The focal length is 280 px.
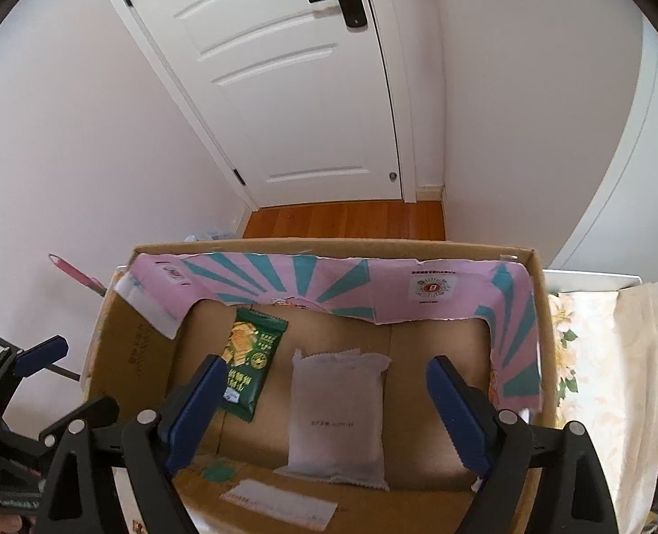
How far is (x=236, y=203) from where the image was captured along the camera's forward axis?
1345 mm

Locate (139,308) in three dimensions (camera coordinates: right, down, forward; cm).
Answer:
(-17.5, 3.5, 21.0)

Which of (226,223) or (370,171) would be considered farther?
(226,223)

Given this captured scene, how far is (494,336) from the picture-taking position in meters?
0.172

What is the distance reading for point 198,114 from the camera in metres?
0.928

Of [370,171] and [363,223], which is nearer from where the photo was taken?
[370,171]

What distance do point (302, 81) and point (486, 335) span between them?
94.9 centimetres

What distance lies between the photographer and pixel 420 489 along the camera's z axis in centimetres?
13.8

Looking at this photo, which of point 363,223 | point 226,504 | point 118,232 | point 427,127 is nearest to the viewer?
point 226,504

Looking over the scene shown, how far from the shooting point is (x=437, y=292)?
0.169m

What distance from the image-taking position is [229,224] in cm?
130.2

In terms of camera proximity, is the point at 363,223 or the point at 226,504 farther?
the point at 363,223

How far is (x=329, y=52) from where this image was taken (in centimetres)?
68.6

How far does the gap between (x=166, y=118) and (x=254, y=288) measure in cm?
103.6

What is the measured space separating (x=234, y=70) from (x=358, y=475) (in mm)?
1105

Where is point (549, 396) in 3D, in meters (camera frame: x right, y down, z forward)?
(0.101, 0.056, 0.084)

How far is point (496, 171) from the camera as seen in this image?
1.259 feet

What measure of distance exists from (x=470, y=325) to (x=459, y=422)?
14.5 centimetres

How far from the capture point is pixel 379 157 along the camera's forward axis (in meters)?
1.059

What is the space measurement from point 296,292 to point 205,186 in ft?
3.656

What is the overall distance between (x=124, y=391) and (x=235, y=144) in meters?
1.132

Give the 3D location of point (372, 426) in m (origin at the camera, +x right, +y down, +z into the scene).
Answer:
(0.029, 0.106, 0.160)

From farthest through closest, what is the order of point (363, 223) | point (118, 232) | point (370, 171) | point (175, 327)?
point (363, 223)
point (370, 171)
point (118, 232)
point (175, 327)
